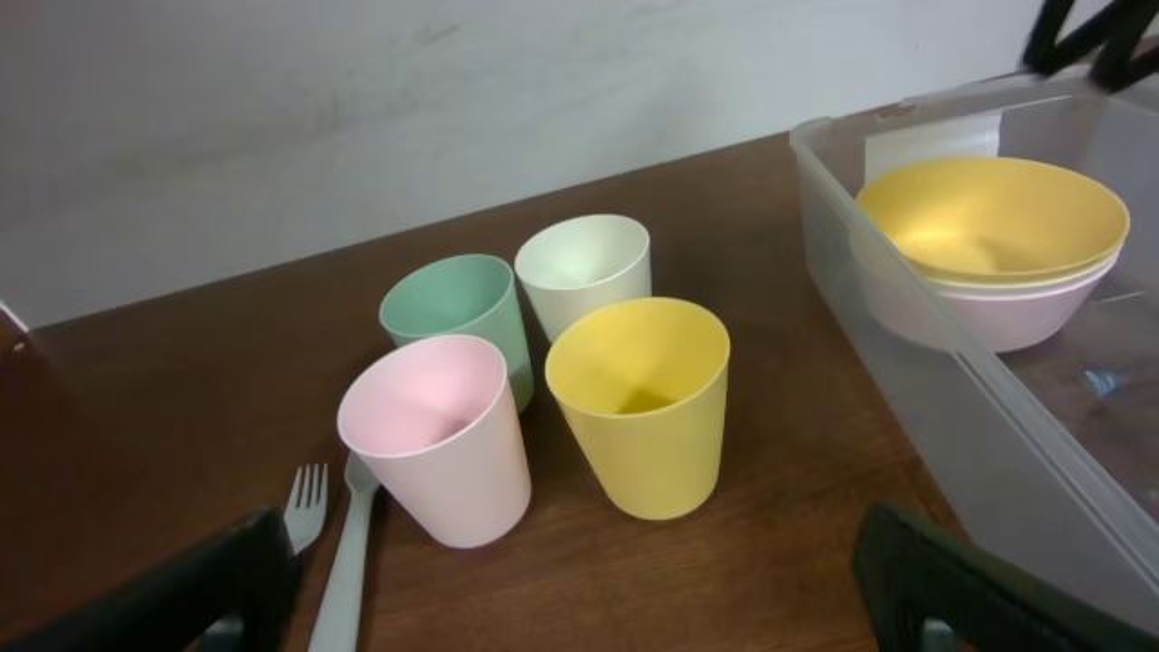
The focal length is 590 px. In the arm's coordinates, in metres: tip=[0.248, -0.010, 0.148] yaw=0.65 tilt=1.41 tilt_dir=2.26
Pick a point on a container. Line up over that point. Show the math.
Container: pixel (1049, 451)
Going straight down, the gripper lands: below the image
Gap right in the image ~ 0.121 m
Gap up in the image ~ 0.057 m
Image right, in the arm's axes = (cos(yaw), sin(yaw)) = (cos(0.65), sin(0.65)) = (0.796, 0.605)
Image up, in the arm's axes = (-sin(yaw), cos(yaw)) = (-0.605, 0.796)
Move = gap right * image right + gap up * image up = 0.121 * (0.796, 0.605) + 0.057 * (-0.605, 0.796) = (0.062, 0.119) m
New position = tip + move = (0.248, -0.010) + (0.062, 0.119) = (0.310, 0.109) m
Length of the move = sqrt(0.062**2 + 0.119**2) = 0.134 m
Lined up before moving (within 0.02 m)? 0.134 >= 0.02, so no
